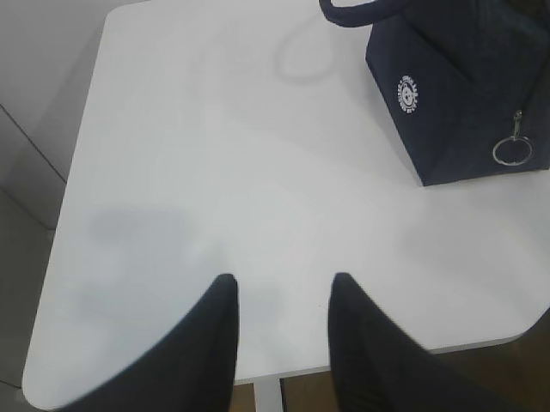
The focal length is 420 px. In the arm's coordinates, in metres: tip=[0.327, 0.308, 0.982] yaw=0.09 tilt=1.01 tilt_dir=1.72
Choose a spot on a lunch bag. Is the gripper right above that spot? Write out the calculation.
Lunch bag: pixel (464, 95)
Where the gripper would land: below the picture
Error right in the picture ≈ 0.122 m
Error up in the picture ≈ 0.196 m
Picture right, in the arm's axes = (cos(yaw), sin(yaw)) = (cos(0.09), sin(0.09)) = (0.996, 0.090)
Picture up, in the arm's axes = (-sin(yaw), cos(yaw)) = (-0.090, 0.996)
Move = error right * picture right + error up * picture up = 0.122 * (0.996, 0.090) + 0.196 * (-0.090, 0.996) = (0.104, 0.206) m
Target = tip + move = (0.327, 0.308) + (0.104, 0.206) = (0.431, 0.514) m
Distance to move = sqrt(0.104^2 + 0.206^2) = 0.231 m
Lined up (within 0.02 m)? 0.231 >= 0.02, so no
